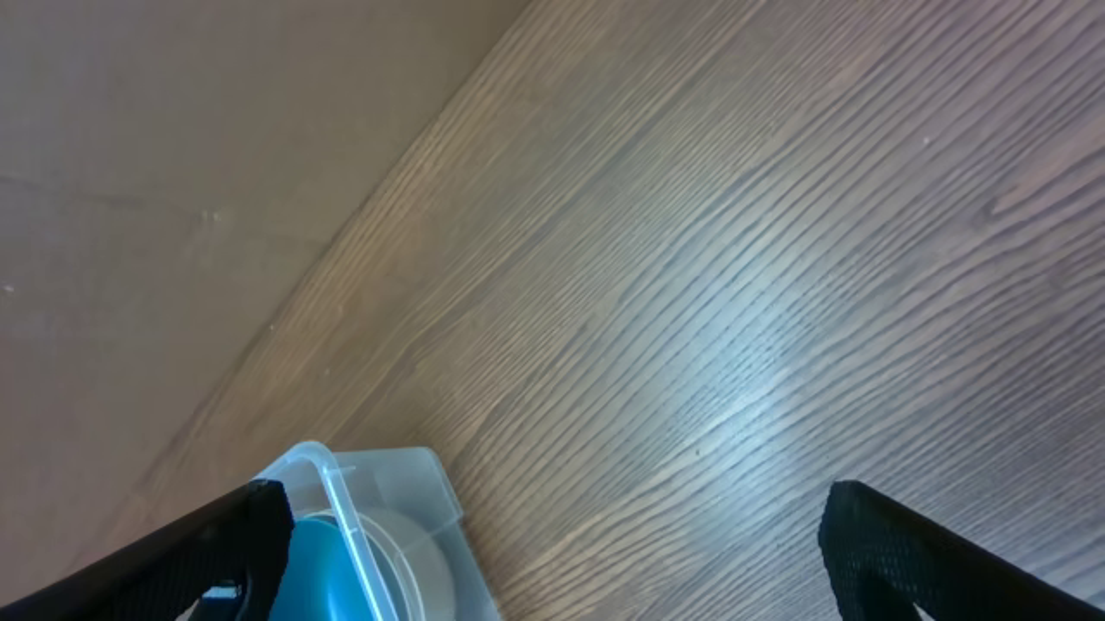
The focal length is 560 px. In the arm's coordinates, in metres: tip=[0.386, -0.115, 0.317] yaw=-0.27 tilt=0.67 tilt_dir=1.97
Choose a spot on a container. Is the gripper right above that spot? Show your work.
Container: pixel (377, 492)
Spot straight below the gripper: (755, 393)
Error right in the picture ~ -0.288 m
Error up in the picture ~ -0.089 m
Picture right, in the arm's axes = (cos(yaw), sin(yaw)) = (cos(-0.27), sin(-0.27)) = (0.964, -0.267)
Picture up, in the arm's axes = (-sin(yaw), cos(yaw)) = (0.267, 0.964)
Move = error right * picture right + error up * picture up = -0.288 * (0.964, -0.267) + (-0.089) * (0.267, 0.964) = (-0.301, -0.009) m
New position = tip + move = (0.386, -0.115) + (-0.301, -0.009) = (0.085, -0.124) m
Length of the move = sqrt((-0.301)**2 + (-0.009)**2) = 0.301 m
Lined up (within 0.02 m)? 0.301 >= 0.02, so no
